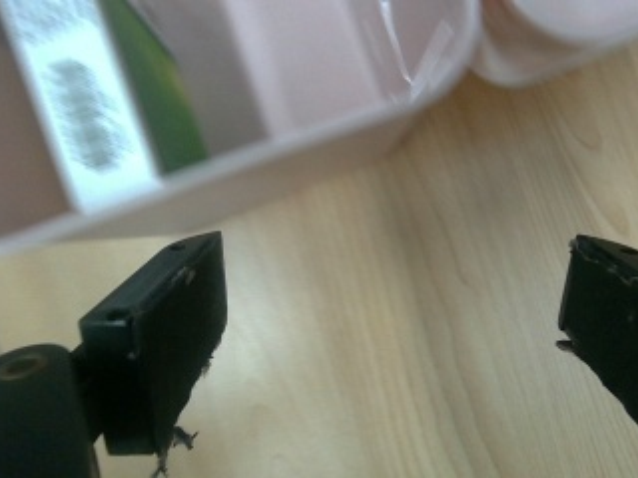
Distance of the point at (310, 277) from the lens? 23.9 centimeters
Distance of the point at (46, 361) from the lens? 6.3 centimeters
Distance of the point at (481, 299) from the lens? 23.4 centimeters
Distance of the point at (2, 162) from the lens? 14.6 centimeters
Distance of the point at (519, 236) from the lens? 23.2 centimeters
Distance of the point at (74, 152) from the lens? 14.6 centimeters
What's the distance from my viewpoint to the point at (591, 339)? 8.3 centimeters
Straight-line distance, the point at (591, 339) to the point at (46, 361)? 9.5 centimeters
